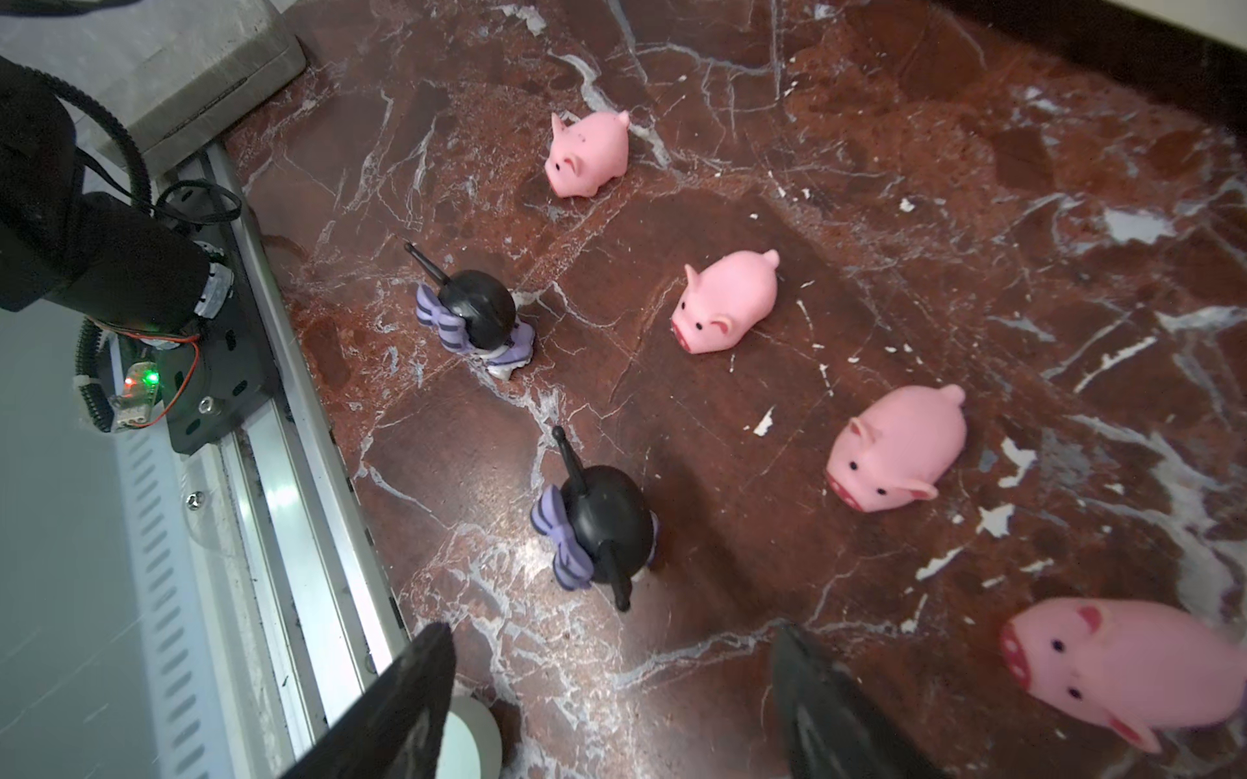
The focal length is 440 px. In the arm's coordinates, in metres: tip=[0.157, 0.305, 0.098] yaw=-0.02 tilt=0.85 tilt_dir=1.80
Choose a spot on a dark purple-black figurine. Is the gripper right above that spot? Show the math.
Dark purple-black figurine: pixel (599, 520)
Going straight down, the gripper lands at: (663, 605)
Error right in the image ≈ -0.012 m
Error up in the image ≈ 0.027 m
Image right, in the arm's axes = (cos(yaw), sin(yaw)) = (cos(-0.02), sin(-0.02)) = (1.000, -0.020)
Image up, in the arm's axes = (-sin(yaw), cos(yaw)) = (0.020, 1.000)
Move = error right × image right + error up × image up = -0.012 × (1.000, -0.020) + 0.027 × (0.020, 1.000) = (-0.011, 0.027) m
New position = tip + move = (0.157, 0.305) + (-0.011, 0.027) = (0.146, 0.332) m
Distance to move = √((-0.011)² + 0.027²) = 0.029 m
Lined up (within 0.02 m)? 0.029 ≥ 0.02, so no
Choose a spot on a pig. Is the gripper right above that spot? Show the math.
Pig: pixel (725, 304)
Going straight down, the gripper lands at: (663, 605)
Error right in the image ≈ 0.035 m
Error up in the image ≈ 0.108 m
Image right, in the arm's axes = (cos(yaw), sin(yaw)) = (cos(-0.02), sin(-0.02)) = (1.000, -0.020)
Image up, in the arm's axes = (-sin(yaw), cos(yaw)) = (0.020, 1.000)
Move = error right × image right + error up × image up = 0.035 × (1.000, -0.020) + 0.108 × (0.020, 1.000) = (0.037, 0.107) m
New position = tip + move = (0.157, 0.305) + (0.037, 0.107) = (0.194, 0.412) m
Distance to move = √(0.037² + 0.107²) = 0.113 m
Lined up (within 0.02 m)? 0.113 ≥ 0.02, so no
